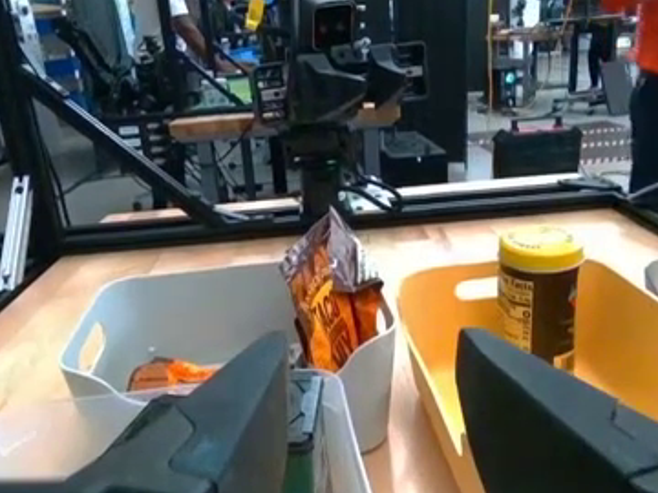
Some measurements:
[request] Can you tell how far point (211, 278) is from the camera? (Unit: inches) Format: JSON
[reply] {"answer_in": 17.8}
[request] Can you tell how far point (454, 72) is from the camera? (Unit: inches) Format: JSON
[reply] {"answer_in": 135.1}
[request] Can you tell how far point (468, 313) is from the camera? (Unit: inches) Format: JSON
[reply] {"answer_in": 16.9}
[request] Can you tell how far point (163, 81) is from the camera? (Unit: inches) Format: JSON
[reply] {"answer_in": 96.0}
[request] Can you tell how far point (501, 269) is from the camera? (Unit: inches) Format: JSON
[reply] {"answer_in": 15.1}
[request] Can you tell how far point (114, 86) is from the camera? (Unit: inches) Format: JSON
[reply] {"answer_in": 96.5}
[request] Please determine how far apart point (211, 278) and point (468, 313) are. (Unit: inches) Format: JSON
[reply] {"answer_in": 7.6}
